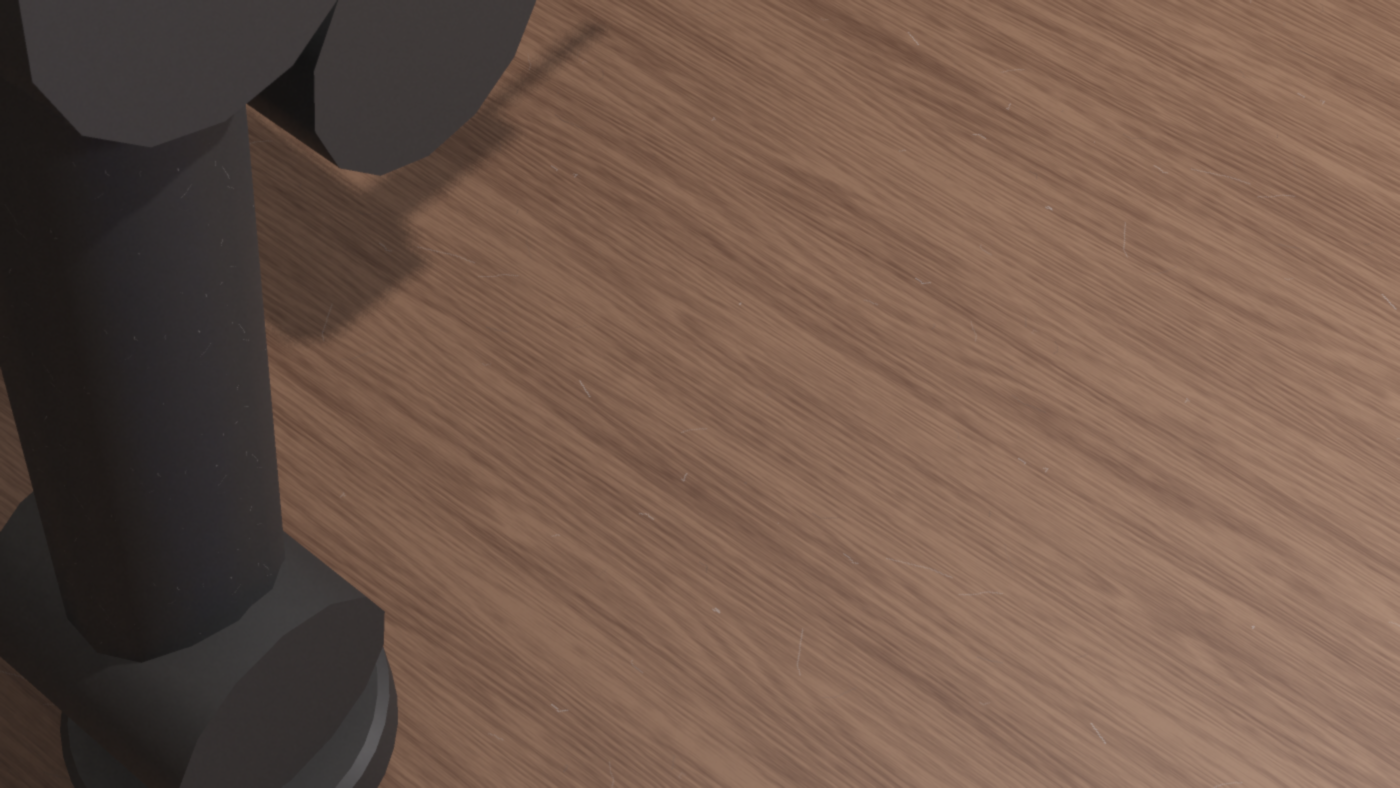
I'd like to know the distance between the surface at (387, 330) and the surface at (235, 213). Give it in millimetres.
366 mm.

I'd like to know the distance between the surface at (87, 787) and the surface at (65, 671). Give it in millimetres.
96 mm.

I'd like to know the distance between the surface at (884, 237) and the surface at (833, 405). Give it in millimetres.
99 mm.

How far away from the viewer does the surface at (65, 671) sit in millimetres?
600 mm.

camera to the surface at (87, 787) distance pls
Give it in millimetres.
675 mm.

